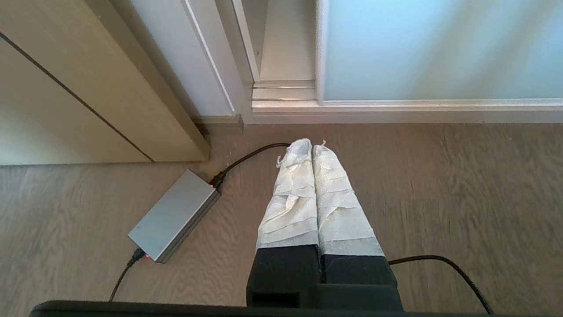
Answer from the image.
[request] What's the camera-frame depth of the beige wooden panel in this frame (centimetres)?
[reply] 49.1cm, roughly.
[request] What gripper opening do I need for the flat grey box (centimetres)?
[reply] 11.0cm wide.
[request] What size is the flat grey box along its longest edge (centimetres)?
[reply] About 20.7cm.
